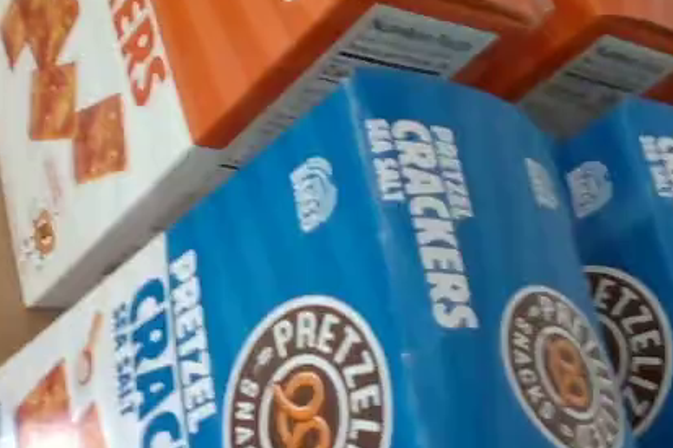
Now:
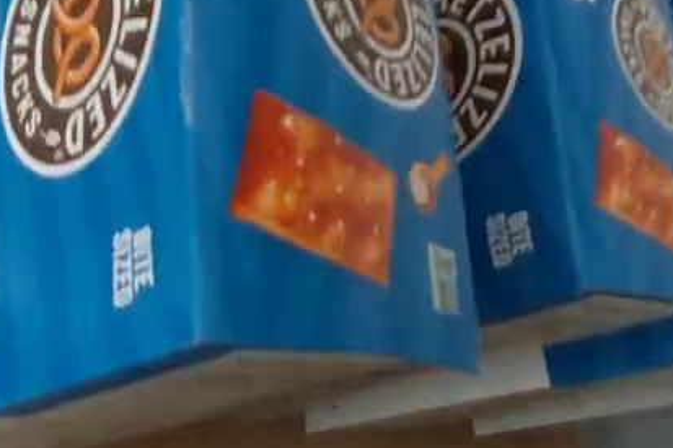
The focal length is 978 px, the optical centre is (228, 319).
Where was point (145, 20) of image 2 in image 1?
[376, 425]
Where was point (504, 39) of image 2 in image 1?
[654, 335]
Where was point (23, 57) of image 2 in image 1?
[248, 431]
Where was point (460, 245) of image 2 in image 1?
out of view
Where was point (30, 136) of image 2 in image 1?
out of view
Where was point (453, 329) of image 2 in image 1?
out of view
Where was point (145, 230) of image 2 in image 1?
out of view
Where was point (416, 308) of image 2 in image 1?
out of view
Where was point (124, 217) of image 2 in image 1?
out of view
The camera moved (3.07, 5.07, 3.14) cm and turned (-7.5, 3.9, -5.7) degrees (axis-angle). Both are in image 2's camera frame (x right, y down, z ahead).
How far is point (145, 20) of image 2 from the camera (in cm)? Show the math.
In image 1: (376, 425)
Lens distortion: small
Corrected for the turn = (376, 425) rotated by (7.5, -3.9, 5.7) degrees = (303, 307)
Disparity in y = 307 − 20 = 287 px
Pixels from centre = 307 − 319 = -12 px
Depth = (focal length × move down − pixels from centre × move ahead) ÷ disparity = (978 × 5.07 − (-12) × 3.14) ÷ 287 = (4958.46 − (-37.68)) ÷ 287 = 4996.14 ÷ 287 = 17.4 cm
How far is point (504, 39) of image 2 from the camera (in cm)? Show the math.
In image 1: (654, 335)
Lens distortion: small
Corrected for the turn = (654, 335) rotated by (7.5, -3.9, 5.7) degrees = (581, 246)
Disparity in y = 246 − 39 = 207 px
Pixels from centre = 246 − 319 = -73 px
Depth = (focal length × move down − pixels from centre × move ahead) ÷ disparity = (978 × 5.07 − (-73) × 3.14) ÷ 207 = (4958.46 − (-229.22)) ÷ 207 = 5187.68 ÷ 207 = 25.1 cm
